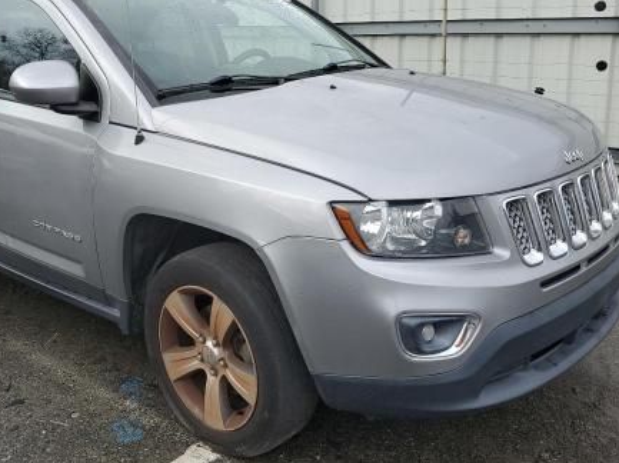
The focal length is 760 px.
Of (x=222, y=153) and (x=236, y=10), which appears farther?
(x=236, y=10)

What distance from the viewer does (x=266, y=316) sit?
2479 millimetres

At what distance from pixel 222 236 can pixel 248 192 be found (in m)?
0.32

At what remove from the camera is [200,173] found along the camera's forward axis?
2576 mm

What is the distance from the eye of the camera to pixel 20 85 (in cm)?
280

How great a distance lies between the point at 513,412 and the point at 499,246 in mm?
1103

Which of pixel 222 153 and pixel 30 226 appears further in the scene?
pixel 30 226

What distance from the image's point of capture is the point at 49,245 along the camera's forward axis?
129 inches

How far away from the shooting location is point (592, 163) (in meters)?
2.93

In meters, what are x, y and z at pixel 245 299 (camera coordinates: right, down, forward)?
(-0.21, 0.22, 2.50)

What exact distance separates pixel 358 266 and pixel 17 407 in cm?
181

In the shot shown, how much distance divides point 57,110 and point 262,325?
1234 mm

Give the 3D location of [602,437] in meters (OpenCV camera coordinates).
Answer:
(1.12, 0.79, 3.03)

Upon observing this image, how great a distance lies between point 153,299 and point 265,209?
72 centimetres

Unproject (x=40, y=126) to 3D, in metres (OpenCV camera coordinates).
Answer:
(-1.15, -0.45, 3.15)

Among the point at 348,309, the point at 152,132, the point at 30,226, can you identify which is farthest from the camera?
the point at 30,226

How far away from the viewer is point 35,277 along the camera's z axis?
137 inches

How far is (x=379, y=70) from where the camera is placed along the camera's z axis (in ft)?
12.1

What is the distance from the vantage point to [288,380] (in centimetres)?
252

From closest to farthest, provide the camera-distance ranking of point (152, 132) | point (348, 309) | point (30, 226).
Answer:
point (348, 309) → point (152, 132) → point (30, 226)

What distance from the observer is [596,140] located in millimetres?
3140

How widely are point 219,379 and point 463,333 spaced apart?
3.12 ft

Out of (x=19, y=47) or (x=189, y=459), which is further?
(x=19, y=47)
